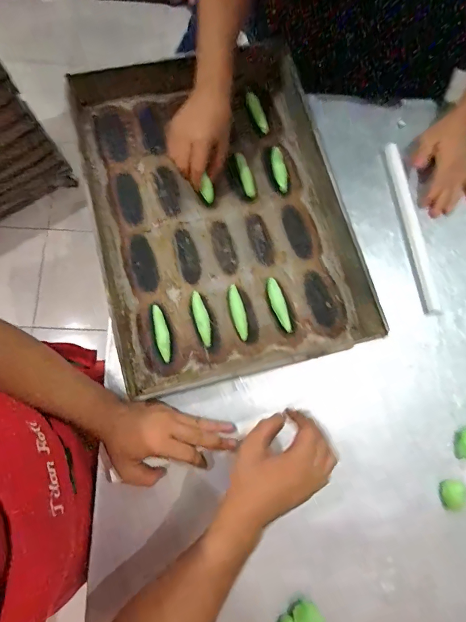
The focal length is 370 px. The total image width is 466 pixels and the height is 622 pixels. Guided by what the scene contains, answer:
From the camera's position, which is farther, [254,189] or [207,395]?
[254,189]

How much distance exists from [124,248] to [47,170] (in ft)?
2.98

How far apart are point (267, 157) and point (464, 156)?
29.9 cm

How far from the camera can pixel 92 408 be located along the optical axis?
1.446ft

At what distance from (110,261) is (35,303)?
106.4 centimetres

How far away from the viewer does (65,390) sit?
0.42 m

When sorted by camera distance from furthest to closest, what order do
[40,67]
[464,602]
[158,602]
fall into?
[40,67]
[464,602]
[158,602]

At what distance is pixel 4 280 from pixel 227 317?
3.877ft

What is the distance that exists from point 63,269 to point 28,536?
1285 millimetres

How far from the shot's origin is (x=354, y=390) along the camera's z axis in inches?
21.78

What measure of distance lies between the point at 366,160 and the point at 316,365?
35.0 cm

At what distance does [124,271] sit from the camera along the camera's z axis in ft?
1.81

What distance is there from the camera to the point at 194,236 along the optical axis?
22.43 inches

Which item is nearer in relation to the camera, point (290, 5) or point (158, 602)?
point (158, 602)

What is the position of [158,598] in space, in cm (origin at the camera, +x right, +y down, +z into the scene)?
(-7.2, 27.6, 35.0)

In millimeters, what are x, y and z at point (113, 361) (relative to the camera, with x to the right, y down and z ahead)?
(-173, 74, 519)

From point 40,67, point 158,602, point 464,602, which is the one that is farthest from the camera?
point 40,67

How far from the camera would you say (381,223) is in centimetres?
61.9

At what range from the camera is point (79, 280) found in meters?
1.47

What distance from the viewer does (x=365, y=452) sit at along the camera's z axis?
0.54 m

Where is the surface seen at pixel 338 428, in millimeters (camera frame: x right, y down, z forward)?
(151, 171, 549)

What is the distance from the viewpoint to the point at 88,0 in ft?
4.58

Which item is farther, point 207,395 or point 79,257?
point 79,257
